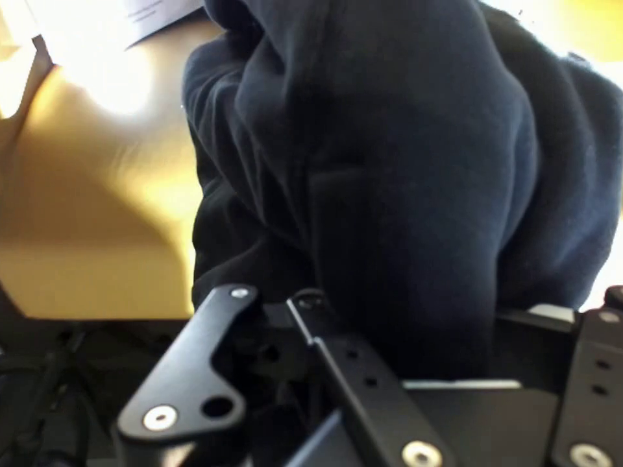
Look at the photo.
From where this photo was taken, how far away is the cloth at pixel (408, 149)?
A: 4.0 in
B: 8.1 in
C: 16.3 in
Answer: A: 4.0 in
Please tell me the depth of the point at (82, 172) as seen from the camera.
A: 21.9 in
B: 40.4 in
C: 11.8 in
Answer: A: 21.9 in
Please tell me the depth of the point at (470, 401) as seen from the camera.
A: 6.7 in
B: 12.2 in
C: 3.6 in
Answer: C: 3.6 in
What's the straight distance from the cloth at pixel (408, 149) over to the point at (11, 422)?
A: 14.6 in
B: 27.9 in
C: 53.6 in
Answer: C: 53.6 in
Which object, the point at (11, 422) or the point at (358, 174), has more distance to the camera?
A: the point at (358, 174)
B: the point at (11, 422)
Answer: B: the point at (11, 422)
